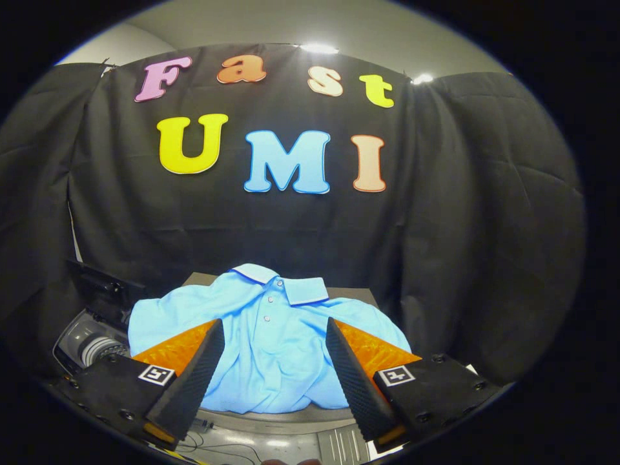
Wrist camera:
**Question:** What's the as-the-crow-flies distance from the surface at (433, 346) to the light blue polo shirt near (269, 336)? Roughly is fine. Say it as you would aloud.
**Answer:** Ninety-three centimetres

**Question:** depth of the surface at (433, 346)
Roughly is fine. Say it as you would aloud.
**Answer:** Seventy centimetres

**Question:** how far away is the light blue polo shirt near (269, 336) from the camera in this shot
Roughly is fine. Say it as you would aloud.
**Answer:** Twenty-two centimetres

